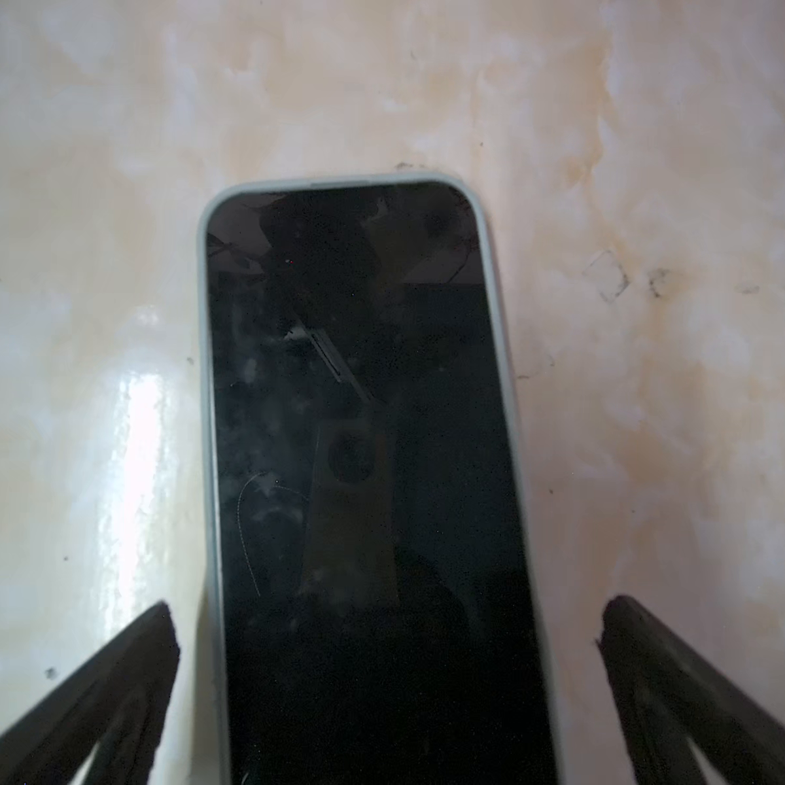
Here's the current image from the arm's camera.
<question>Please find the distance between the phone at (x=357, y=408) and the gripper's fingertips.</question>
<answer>0.046 m.</answer>
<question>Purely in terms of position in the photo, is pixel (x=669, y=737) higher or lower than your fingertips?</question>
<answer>Lower.</answer>
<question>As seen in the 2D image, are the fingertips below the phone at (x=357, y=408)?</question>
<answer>Yes.</answer>
